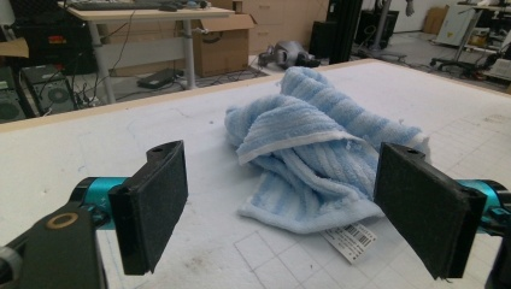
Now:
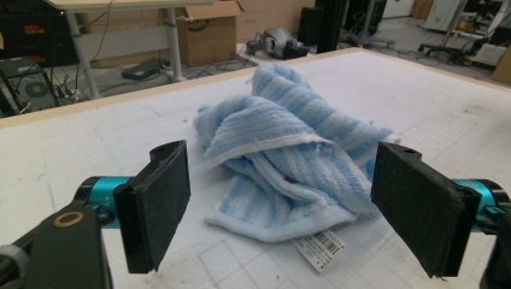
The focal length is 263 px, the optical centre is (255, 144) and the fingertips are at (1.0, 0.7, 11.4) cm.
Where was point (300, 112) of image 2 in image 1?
[330, 111]
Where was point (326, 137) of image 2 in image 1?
[356, 135]
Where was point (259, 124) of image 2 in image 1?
[292, 121]
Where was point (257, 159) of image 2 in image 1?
[287, 155]
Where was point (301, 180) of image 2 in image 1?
[332, 175]
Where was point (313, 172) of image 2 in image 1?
[344, 167]
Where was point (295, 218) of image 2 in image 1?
[327, 211]
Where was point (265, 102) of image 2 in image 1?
[297, 102]
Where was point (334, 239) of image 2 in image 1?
[365, 231]
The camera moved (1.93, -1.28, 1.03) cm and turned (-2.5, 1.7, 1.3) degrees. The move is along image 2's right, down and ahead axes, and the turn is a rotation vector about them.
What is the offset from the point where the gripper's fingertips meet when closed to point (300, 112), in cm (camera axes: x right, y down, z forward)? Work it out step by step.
Same point in image 1: (330, 111)
Lens distortion: small
Without the rotation = (330, 111) rotated by (2.5, -1.7, -1.3) degrees = (321, 98)
Disparity in x = 321 - 300 = 21 px
Pixels from centre = 321 - 255 = 66 px
Depth = (focal length * move right - pixels from centre * move ahead) / disparity = (263 * 1.93 - 66 * 1.03) / 21 = (507.59 - 67.98) / 21 = 439.61 / 21 = 20.9 cm
Right of the camera = (x - centre x) * depth / focal length = (300 - 255) * 20.9 / 263 = 3.6 cm
Down from the camera = (y - centre y) * depth / focal length = (112 - 144) * 20.9 / 263 = -2.5 cm
From the fingertips = (right, down, depth) - fingertips = (3.6, -2.5, 20.9) - (1.0, 0.7, 11.4) = (2.6, -3.2, 9.5) cm
Is that point where the fingertips would close? no
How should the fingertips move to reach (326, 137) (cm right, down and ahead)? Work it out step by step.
Same point in image 1: (356, 135)
Lens distortion: small
Without the rotation = (356, 135) rotated by (2.5, -1.7, -1.3) degrees = (347, 121)
Disparity in x = 347 - 326 = 21 px
Pixels from centre = 347 - 255 = 92 px
Depth = (focal length * move right - pixels from centre * move ahead) / disparity = (263 * 1.93 - 92 * 1.03) / 21 = (507.59 - 94.76) / 21 = 412.83 / 21 = 19.7 cm
Right of the camera = (x - centre x) * depth / focal length = (326 - 255) * 19.7 / 263 = 5.3 cm
Down from the camera = (y - centre y) * depth / focal length = (137 - 144) * 19.7 / 263 = -0.5 cm
From the fingertips = (right, down, depth) - fingertips = (5.3, -0.5, 19.7) - (1.0, 0.7, 11.4) = (4.3, -1.2, 8.3) cm
Is that point where the fingertips would close? no
